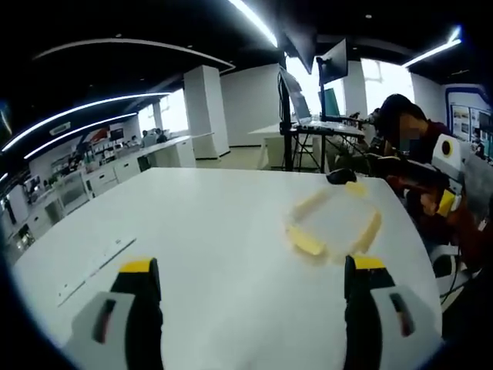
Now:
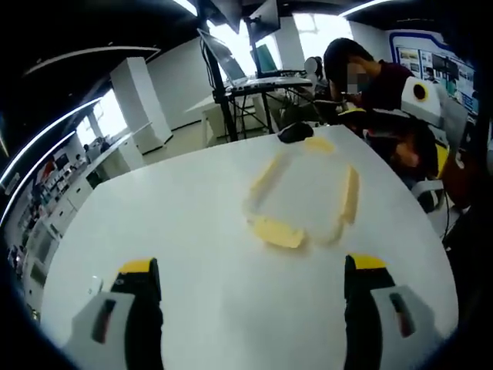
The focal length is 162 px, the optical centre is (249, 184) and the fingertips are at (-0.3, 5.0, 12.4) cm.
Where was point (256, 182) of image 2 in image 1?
[298, 204]
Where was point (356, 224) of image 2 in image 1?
[367, 253]
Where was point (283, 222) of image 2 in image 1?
[312, 235]
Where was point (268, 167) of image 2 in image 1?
[311, 196]
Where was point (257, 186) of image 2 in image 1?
[299, 207]
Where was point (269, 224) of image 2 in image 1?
[301, 234]
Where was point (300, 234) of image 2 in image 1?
[322, 246]
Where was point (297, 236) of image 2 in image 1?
[319, 246]
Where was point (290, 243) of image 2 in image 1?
[312, 250]
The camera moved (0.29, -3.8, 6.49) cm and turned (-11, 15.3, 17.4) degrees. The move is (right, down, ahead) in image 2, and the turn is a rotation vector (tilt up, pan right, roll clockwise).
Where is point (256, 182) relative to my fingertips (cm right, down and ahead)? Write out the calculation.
Same point in image 1: (298, 204)
Lens distortion: small
With the camera's turn undone = (298, 204) rotated by (11, -15.3, -17.4) degrees = (253, 164)
Disparity in y = 164 - 182 = -18 px
Pixels from centre = 164 - 184 = -20 px
Depth = (focal length × move down - pixels from centre × move ahead) / disparity = (162 × (-3.8) - (-20) × 6.49) / (-18) = (-615.6 - (-129.8)) / (-18) = -485.8 / (-18) = 27.0 cm
Right of the camera = (x - centre x) × depth / focal length = (256 - 249) × 27.0 / 162 = 1.2 cm
Down from the camera = (y - centre y) × depth / focal length = (182 - 184) × 27.0 / 162 = -0.3 cm
Offset = (right, down, depth) - fingertips = (1.2, -0.3, 27.0) - (-0.3, 5.0, 12.4) = (1.5, -5.3, 14.6) cm
If I closed now, would that point be between the fingertips? no
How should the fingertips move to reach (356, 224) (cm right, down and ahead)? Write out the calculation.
Same point in image 1: (367, 253)
Lens distortion: too large to triangulate
Estimated depth ≈ 17.9 cm
Right of the camera ≈ 14.4 cm
Down from the camera ≈ 5.5 cm
Offset = (right, down, depth) - fingertips = (14.4, 5.5, 17.9) - (-0.3, 5.0, 12.4) = (14.7, 0.5, 5.5) cm
If I closed now, would that point be between the fingertips? no
